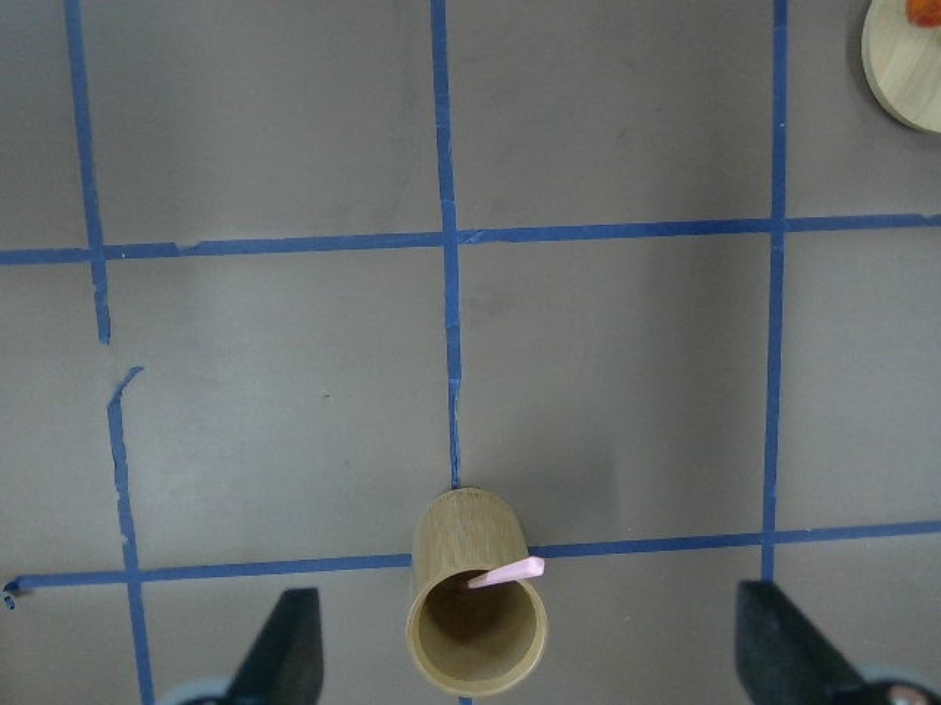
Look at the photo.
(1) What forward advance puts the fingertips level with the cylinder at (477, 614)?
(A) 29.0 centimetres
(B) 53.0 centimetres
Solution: (A) 29.0 centimetres
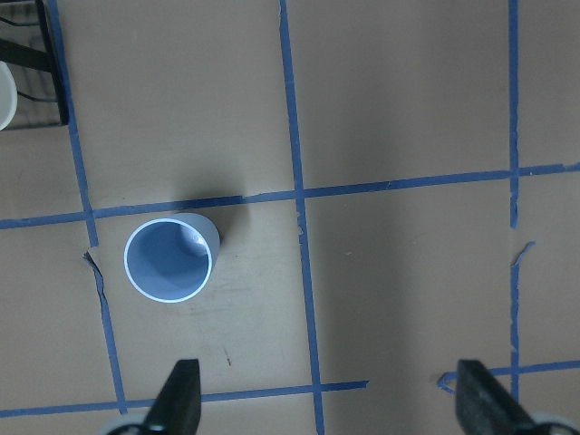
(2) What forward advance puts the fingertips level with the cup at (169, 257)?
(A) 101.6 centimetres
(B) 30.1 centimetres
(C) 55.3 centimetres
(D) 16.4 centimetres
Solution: (B) 30.1 centimetres
